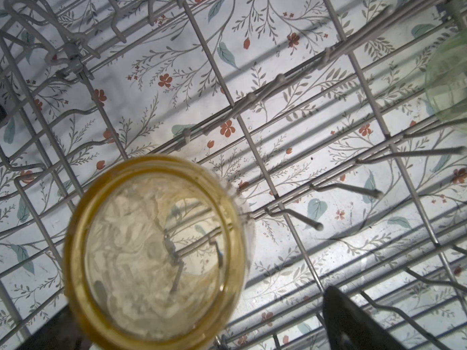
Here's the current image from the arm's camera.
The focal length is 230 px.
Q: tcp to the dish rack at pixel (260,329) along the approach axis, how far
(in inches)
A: 3.4 in
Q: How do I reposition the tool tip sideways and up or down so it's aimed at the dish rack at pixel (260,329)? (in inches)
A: right: 2.2 in; down: 6.8 in
